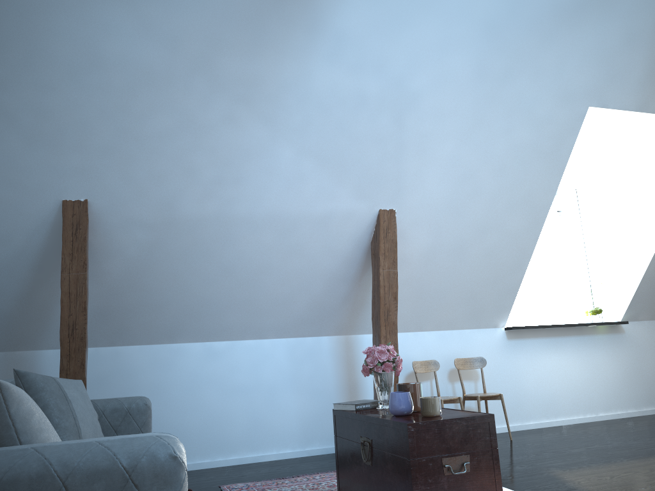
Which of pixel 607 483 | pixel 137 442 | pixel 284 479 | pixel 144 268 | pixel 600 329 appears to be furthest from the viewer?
pixel 600 329

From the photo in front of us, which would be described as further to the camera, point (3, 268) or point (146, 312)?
point (146, 312)

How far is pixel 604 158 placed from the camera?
5761 mm

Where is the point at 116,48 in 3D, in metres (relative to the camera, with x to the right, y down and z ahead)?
(-1.23, -1.14, 3.30)

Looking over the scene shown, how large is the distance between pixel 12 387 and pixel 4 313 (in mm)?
2834

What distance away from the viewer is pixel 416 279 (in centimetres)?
482

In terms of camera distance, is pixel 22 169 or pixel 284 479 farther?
pixel 284 479

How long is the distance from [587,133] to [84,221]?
4.21 m

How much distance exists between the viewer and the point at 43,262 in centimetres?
380

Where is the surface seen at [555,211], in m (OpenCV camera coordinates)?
(4.54, -0.68, 11.29)

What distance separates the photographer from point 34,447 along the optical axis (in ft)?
4.31

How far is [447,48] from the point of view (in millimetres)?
3887

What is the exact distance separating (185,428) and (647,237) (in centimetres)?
469

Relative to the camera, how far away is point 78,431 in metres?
2.84

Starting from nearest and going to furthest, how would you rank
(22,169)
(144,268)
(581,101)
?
1. (22,169)
2. (144,268)
3. (581,101)

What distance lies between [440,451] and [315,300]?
237 cm

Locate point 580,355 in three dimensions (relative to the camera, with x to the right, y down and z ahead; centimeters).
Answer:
(253, 110, 567)

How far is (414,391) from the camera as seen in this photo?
274 cm

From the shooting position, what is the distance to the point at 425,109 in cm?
406

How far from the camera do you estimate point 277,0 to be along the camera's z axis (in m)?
3.42

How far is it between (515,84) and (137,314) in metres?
3.26

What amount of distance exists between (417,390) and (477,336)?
277 centimetres

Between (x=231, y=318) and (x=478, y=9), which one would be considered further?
(x=231, y=318)
